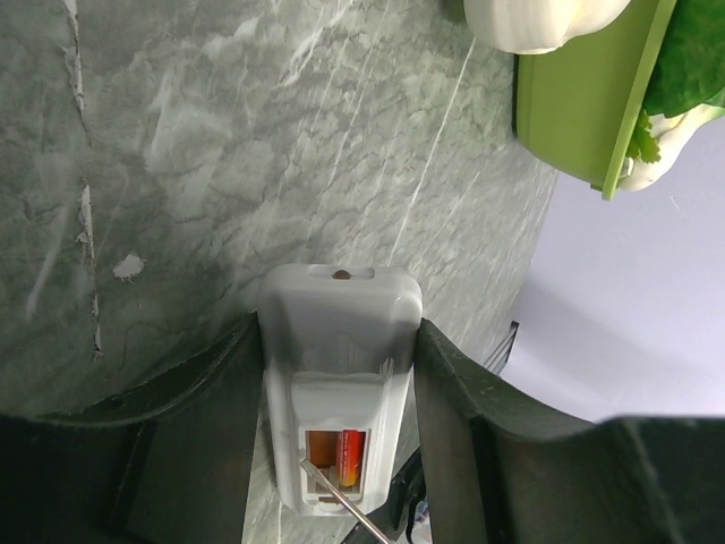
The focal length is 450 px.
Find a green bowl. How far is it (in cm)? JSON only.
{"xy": [580, 91], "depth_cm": 25.7}
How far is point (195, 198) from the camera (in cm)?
11.5
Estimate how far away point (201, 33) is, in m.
0.101
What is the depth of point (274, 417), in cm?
15.3
